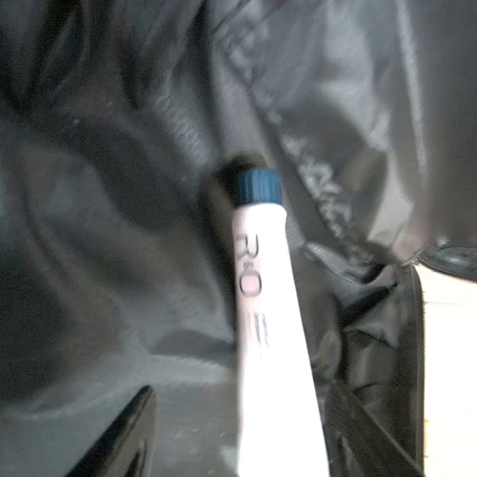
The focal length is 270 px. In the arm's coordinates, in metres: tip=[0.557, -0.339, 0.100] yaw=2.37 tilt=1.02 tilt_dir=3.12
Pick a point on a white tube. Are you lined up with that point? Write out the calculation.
White tube: pixel (263, 279)
Where the gripper would land, going straight down: (150, 372)
Error right in the picture ≈ 0.033 m
Error up in the picture ≈ 0.041 m
Picture right, in the arm's axes = (cos(yaw), sin(yaw)) = (cos(2.37), sin(2.37)) = (-0.717, 0.697)
Picture up, in the arm's axes = (-sin(yaw), cos(yaw)) = (-0.697, -0.717)
Move = error right × picture right + error up × picture up = 0.033 × (-0.717, 0.697) + 0.041 × (-0.697, -0.717) = (-0.052, -0.006) m
Target = tip + move = (0.557, -0.339) + (-0.052, -0.006) = (0.505, -0.345) m
Length of the move = √((-0.052)² + (-0.006)²) = 0.052 m
Lined up (within 0.02 m)? 0.052 ≥ 0.02, so no
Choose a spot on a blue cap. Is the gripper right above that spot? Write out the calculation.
Blue cap: pixel (258, 181)
Where the gripper would land, going straight down: (150, 372)
Error right in the picture ≈ 0.032 m
Error up in the picture ≈ 0.089 m
Picture right, in the arm's axes = (cos(yaw), sin(yaw)) = (cos(2.37), sin(2.37)) = (-0.717, 0.697)
Picture up, in the arm's axes = (-sin(yaw), cos(yaw)) = (-0.697, -0.717)
Move = error right × picture right + error up × picture up = 0.032 × (-0.717, 0.697) + 0.089 × (-0.697, -0.717) = (-0.085, -0.042) m
Target = tip + move = (0.557, -0.339) + (-0.085, -0.042) = (0.472, -0.381) m
Length of the move = √((-0.085)² + (-0.042)²) = 0.095 m
Lined up (within 0.02 m)? 0.095 ≥ 0.02, so no
